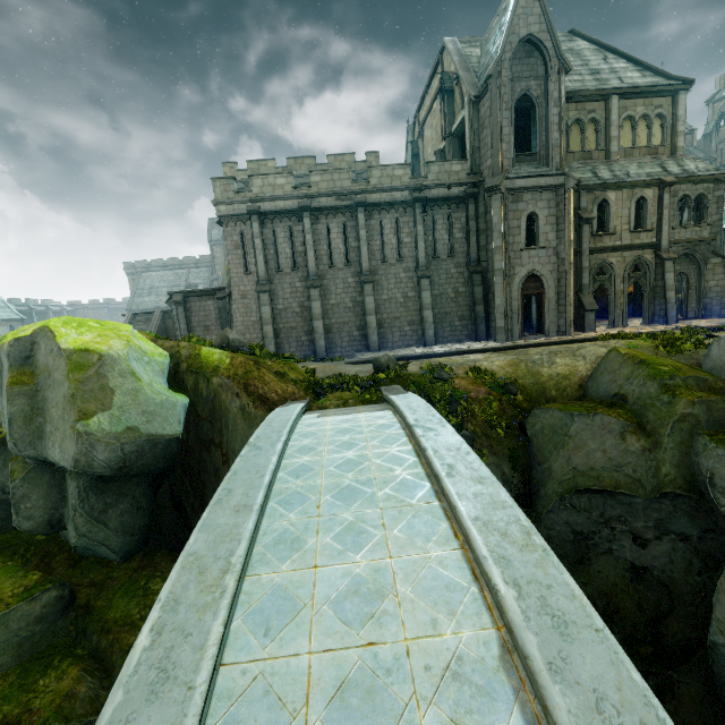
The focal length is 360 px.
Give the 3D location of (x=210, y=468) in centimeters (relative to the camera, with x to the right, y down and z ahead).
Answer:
(-462, 321, 1100)

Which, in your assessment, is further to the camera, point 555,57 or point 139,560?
point 555,57

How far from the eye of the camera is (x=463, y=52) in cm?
2327

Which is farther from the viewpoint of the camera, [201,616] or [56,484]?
[56,484]

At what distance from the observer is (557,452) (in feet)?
39.5

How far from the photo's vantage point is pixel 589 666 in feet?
8.63

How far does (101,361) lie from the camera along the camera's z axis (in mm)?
8852

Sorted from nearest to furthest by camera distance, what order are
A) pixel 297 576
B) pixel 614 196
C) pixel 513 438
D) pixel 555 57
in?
pixel 297 576
pixel 513 438
pixel 555 57
pixel 614 196

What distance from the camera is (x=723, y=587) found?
8.20 metres

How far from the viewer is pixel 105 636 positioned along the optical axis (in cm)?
865

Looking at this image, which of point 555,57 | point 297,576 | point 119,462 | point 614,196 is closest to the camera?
point 297,576

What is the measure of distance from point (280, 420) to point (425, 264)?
16705 mm

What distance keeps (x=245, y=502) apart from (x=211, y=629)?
5.81 ft

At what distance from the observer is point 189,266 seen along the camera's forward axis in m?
69.1

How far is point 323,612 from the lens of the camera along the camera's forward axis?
3.52 m

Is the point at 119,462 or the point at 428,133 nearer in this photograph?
the point at 119,462

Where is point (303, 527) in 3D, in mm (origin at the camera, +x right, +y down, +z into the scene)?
(-777, 2154, 4738)

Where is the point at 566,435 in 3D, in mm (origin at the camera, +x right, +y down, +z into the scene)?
(6751, 2412, 11969)

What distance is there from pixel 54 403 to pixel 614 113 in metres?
30.3

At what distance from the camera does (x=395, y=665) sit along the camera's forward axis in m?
3.03

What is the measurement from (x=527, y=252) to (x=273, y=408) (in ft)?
55.5

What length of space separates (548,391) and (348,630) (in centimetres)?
1389

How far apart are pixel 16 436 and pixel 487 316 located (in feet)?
71.7
